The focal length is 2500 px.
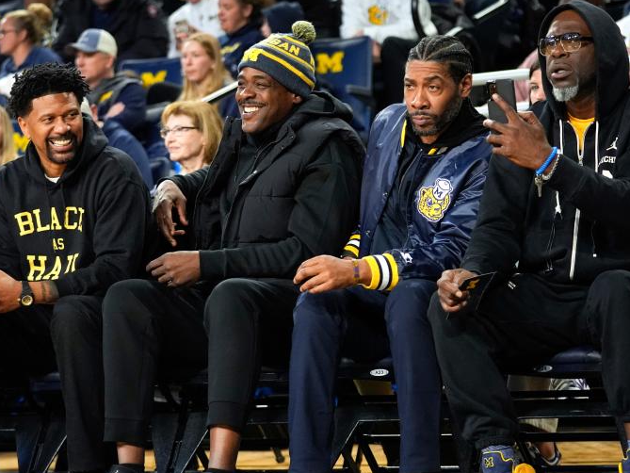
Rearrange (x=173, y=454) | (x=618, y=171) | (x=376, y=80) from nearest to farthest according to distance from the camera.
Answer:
1. (x=618, y=171)
2. (x=173, y=454)
3. (x=376, y=80)

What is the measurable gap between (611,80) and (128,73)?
752cm

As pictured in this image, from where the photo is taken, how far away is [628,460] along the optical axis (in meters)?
6.26

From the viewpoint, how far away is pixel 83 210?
8108mm

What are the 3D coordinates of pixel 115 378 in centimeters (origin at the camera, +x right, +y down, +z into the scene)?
(-58, 41, 724)

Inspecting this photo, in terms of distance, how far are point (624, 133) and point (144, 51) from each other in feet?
34.3

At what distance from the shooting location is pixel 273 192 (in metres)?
7.81

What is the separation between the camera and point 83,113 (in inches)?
336

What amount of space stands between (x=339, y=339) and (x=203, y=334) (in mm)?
830

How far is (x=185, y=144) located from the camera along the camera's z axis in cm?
1010

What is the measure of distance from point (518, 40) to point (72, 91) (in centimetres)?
735

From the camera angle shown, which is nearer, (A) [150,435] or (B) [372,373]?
(B) [372,373]

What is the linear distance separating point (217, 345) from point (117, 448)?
2.16ft

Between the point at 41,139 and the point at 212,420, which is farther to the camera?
the point at 41,139

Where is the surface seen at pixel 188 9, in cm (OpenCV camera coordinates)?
(-84, -151, 1671)

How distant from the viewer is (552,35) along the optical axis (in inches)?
279

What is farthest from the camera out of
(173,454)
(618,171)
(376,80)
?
(376,80)

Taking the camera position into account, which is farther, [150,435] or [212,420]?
[150,435]

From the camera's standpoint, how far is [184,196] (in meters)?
8.41

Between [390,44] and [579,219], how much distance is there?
7.39m

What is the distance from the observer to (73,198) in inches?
321

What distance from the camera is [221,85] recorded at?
43.3 feet

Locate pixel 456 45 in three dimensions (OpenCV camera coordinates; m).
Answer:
(0.42, -0.57, 7.49)
